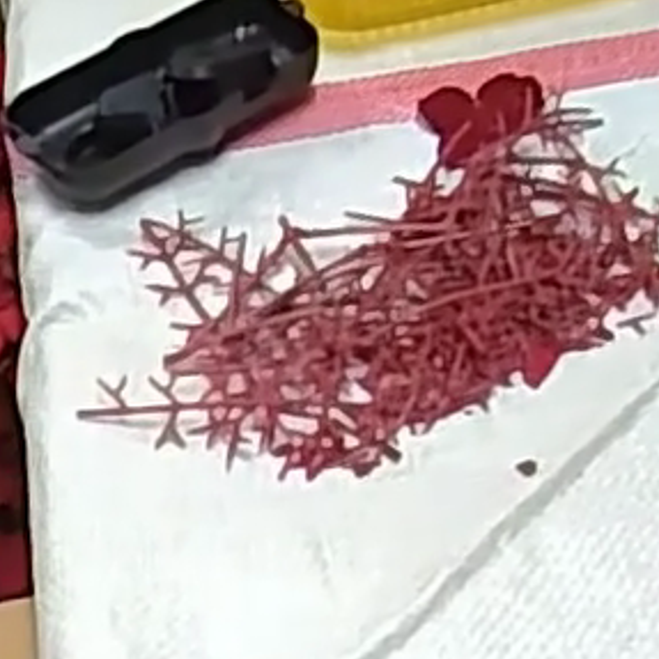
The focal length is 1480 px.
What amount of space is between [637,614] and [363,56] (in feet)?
0.78

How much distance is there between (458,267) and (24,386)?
14.0 cm

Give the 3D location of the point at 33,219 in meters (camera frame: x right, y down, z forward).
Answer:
(-0.100, -0.037, 0.497)

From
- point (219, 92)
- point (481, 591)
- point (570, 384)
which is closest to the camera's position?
point (481, 591)

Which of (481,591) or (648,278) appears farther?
(648,278)

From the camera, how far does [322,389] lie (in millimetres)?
440

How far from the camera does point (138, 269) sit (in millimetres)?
473

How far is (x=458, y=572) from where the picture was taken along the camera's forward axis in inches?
15.63

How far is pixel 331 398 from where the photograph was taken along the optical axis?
43.8 centimetres

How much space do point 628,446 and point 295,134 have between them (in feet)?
0.56

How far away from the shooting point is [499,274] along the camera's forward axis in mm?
458

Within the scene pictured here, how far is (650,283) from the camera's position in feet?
1.51

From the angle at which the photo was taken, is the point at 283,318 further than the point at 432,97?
No

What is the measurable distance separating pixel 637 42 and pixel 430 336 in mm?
163

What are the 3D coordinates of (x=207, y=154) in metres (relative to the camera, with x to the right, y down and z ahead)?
(-0.043, -0.061, 0.518)

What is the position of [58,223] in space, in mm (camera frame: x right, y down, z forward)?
(-90, -35, 490)

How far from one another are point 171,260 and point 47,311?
1.67 inches

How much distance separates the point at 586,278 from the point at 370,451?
90 millimetres

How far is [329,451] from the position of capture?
1.413ft

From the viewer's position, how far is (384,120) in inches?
20.36

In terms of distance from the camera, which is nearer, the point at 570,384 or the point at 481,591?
the point at 481,591

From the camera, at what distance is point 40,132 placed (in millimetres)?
501

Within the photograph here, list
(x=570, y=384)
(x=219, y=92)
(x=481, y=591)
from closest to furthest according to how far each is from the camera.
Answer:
(x=481, y=591), (x=570, y=384), (x=219, y=92)
